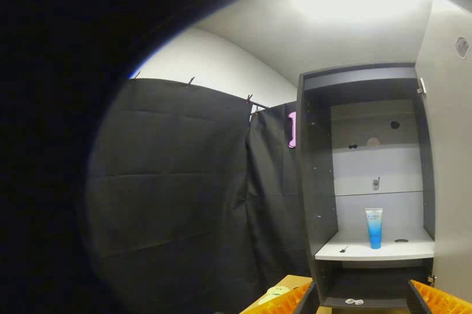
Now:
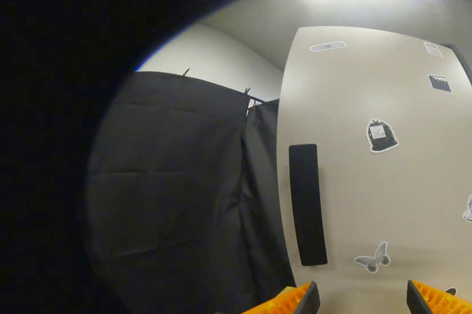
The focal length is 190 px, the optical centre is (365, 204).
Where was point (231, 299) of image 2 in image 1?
[236, 288]
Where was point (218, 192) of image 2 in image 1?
[226, 190]
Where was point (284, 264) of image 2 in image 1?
[285, 254]
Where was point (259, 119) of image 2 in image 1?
[262, 124]
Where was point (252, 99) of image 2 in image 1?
[255, 105]
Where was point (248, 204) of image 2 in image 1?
[253, 201]
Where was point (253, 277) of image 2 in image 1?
[257, 267]
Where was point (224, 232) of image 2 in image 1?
[231, 226]
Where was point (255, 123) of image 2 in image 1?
[258, 127]
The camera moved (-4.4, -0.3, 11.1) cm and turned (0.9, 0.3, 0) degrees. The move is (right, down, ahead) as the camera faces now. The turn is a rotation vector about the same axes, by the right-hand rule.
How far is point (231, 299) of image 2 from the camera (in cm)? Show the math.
In image 1: (236, 288)
Lens distortion: too large to triangulate
Depth ≈ 70.6 cm
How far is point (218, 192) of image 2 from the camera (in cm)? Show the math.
In image 1: (226, 190)
Lens distortion: too large to triangulate
Depth ≈ 78.1 cm
